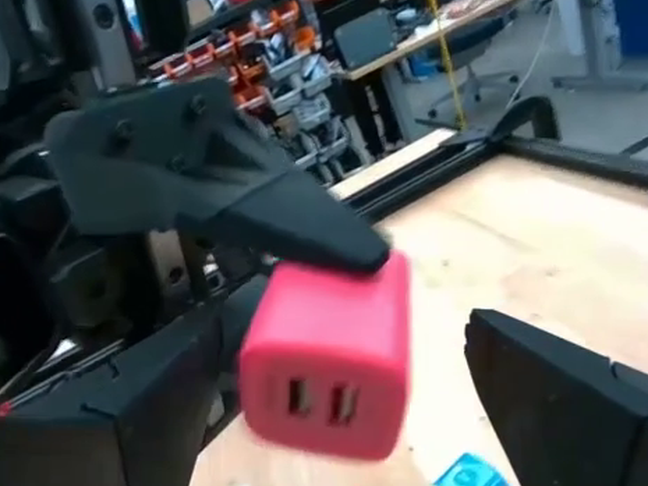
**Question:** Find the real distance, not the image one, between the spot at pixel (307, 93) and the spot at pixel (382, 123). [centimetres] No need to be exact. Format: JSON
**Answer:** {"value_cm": 73}

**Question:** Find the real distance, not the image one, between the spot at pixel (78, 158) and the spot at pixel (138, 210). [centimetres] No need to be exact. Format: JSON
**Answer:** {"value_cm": 2}

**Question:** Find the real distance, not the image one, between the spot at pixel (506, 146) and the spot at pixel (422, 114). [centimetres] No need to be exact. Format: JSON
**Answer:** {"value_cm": 282}

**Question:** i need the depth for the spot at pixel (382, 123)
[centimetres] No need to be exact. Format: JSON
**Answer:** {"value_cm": 269}

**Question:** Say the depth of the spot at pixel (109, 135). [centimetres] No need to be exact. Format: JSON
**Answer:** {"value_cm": 10}

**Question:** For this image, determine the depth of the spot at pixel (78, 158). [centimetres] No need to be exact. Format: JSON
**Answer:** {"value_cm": 10}

